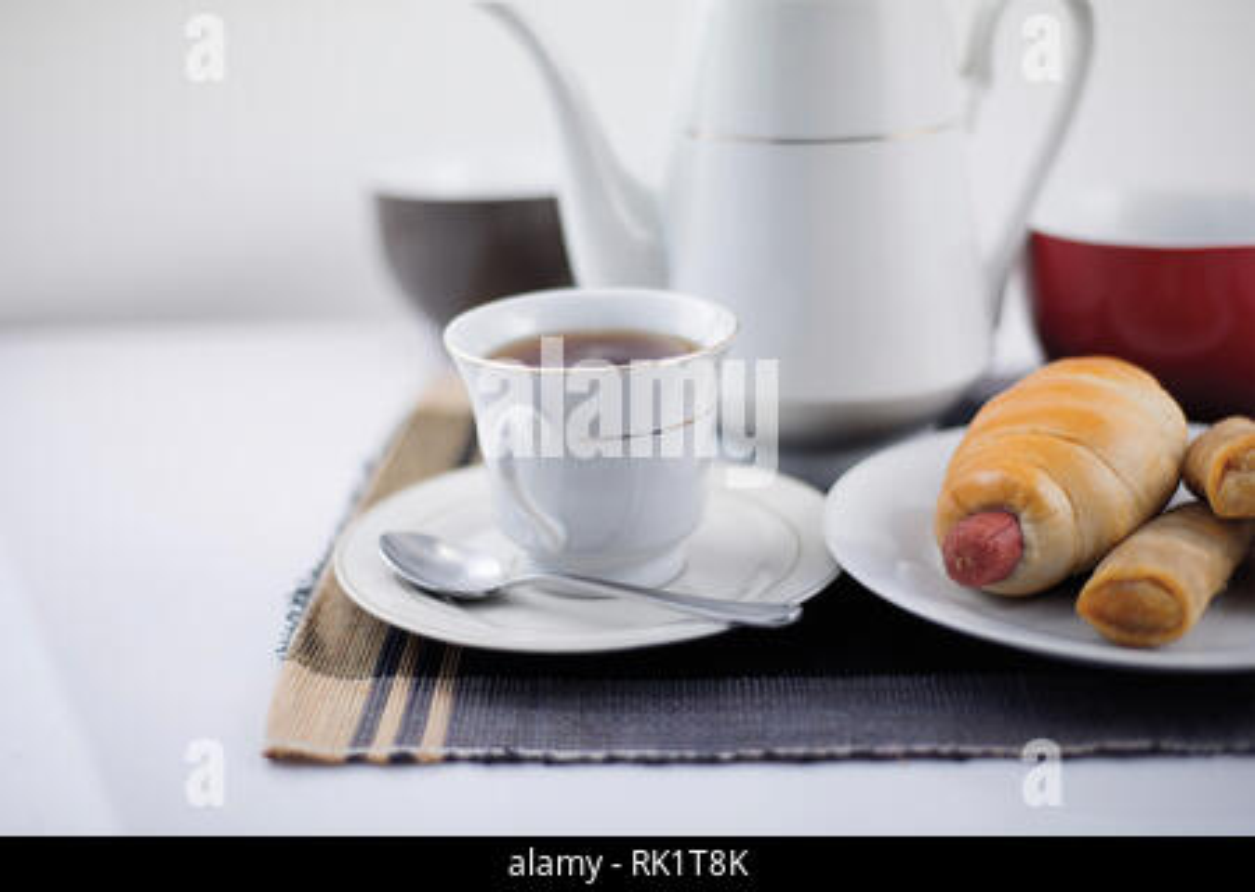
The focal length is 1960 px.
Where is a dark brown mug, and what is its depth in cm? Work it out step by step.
Position in the image: (467, 238)
Opposite edges: (377, 224), (564, 252)
Apparent size = sqrt((564 - 377)^2 + (252 - 224)^2) = 189 px
True size: about 7.5 cm
Distance from the camera = focal length * true size / apparent size = 1960 * 7.5 / 189 = 77.8 cm
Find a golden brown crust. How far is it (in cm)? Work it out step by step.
Position in the image: (1066, 464)
Opposite edges: (938, 542), (1167, 394)
Apparent size = sqrt((1167 - 938)^2 + (542 - 394)^2) = 273 px
True size: about 7.8 cm
Distance from the camera = focal length * true size / apparent size = 1960 * 7.8 / 273 = 56.0 cm
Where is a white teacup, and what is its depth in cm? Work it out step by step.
Position in the image: (598, 427)
Opposite edges: (564, 291), (631, 581)
Apparent size = sqrt((631 - 564)^2 + (581 - 291)^2) = 298 px
True size: about 8.7 cm
Distance from the camera = focal length * true size / apparent size = 1960 * 8.7 / 298 = 57.2 cm
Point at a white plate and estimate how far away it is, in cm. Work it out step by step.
Position in the image: (542, 620)
Opposite edges: (336, 575), (826, 558)
Apparent size = sqrt((826 - 336)^2 + (575 - 558)^2) = 490 px
True size: about 15.0 cm
Distance from the camera = focal length * true size / apparent size = 1960 * 15.0 / 490 = 60.0 cm
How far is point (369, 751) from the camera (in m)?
0.52
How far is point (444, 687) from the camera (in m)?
0.55
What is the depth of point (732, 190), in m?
0.63
